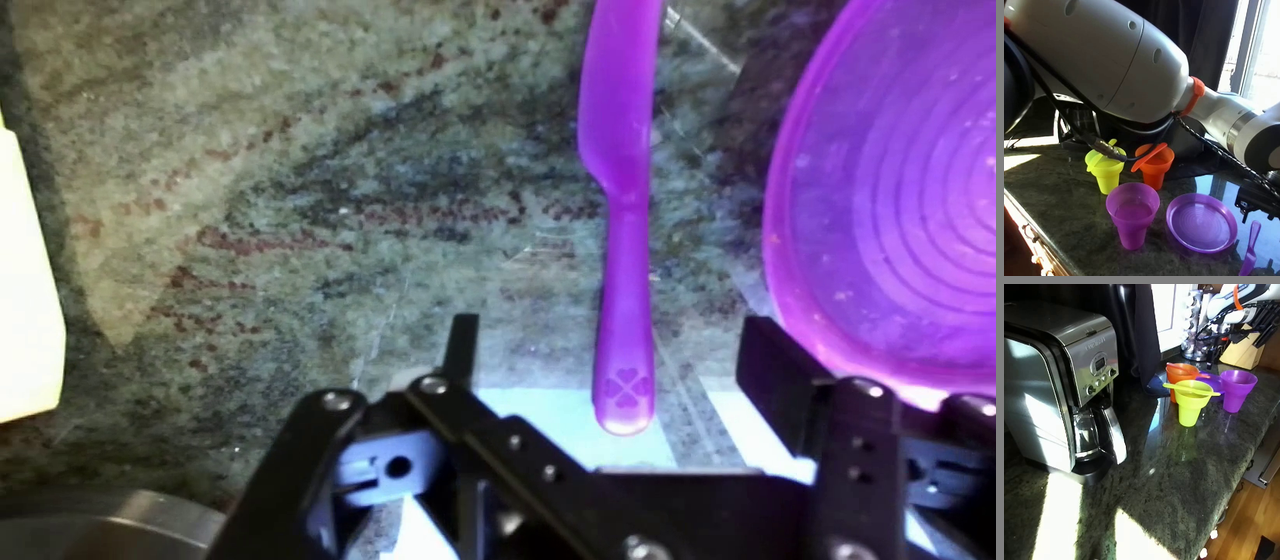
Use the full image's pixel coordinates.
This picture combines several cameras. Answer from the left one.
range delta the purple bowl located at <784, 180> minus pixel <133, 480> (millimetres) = -57
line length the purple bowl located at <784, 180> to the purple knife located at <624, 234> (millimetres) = 51
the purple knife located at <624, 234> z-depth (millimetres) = 189
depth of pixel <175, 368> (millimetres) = 213
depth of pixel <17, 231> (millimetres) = 177
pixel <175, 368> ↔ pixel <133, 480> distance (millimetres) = 60
